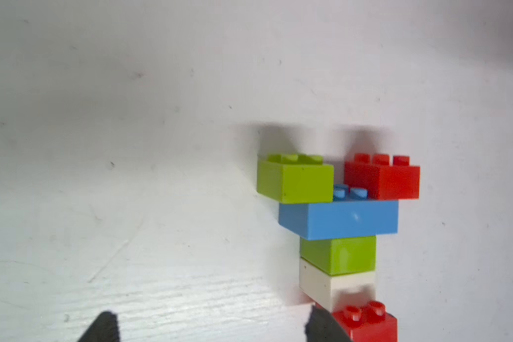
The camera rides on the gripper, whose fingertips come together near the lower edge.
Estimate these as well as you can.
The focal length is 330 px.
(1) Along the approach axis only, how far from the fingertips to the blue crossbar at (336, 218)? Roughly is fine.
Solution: 8 cm
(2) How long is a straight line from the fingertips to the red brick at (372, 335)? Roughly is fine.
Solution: 13 cm
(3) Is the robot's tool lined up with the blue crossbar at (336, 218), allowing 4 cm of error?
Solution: no
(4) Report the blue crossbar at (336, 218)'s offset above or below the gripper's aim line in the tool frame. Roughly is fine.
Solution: 3 cm down
